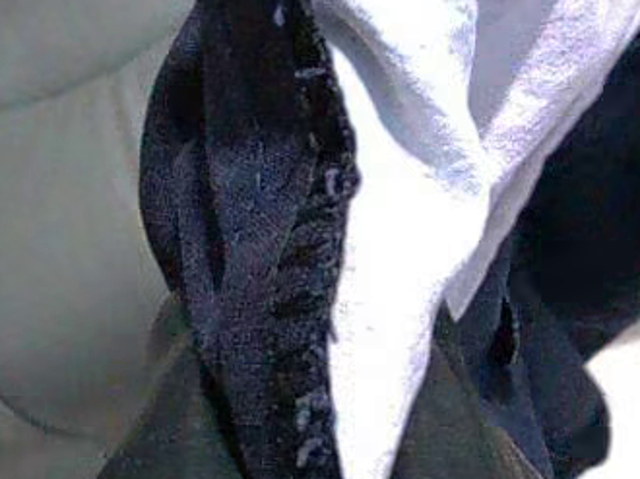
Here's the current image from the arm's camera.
Let me know whether the spot at pixel (x=485, y=450) is farther from the camera than 2.9 cm.

Yes.

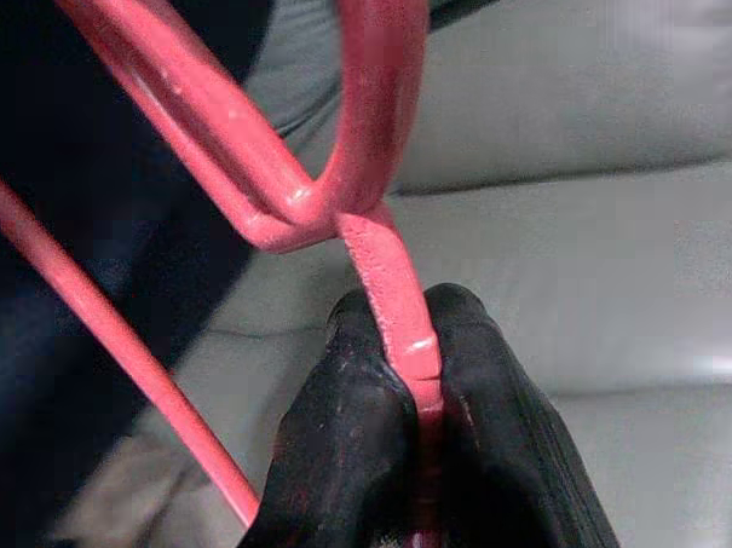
Let me know whether the spot at pixel (x=614, y=79) is farther from the camera than 20 cm.

Yes.

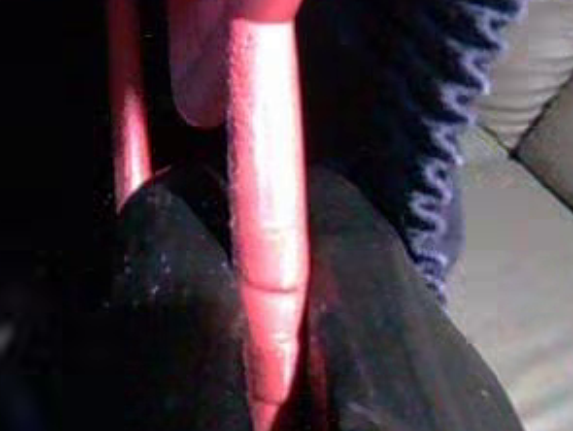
Let me know whether the spot at pixel (x=366, y=311) is farther from the camera than 5.1 cm.

Yes.

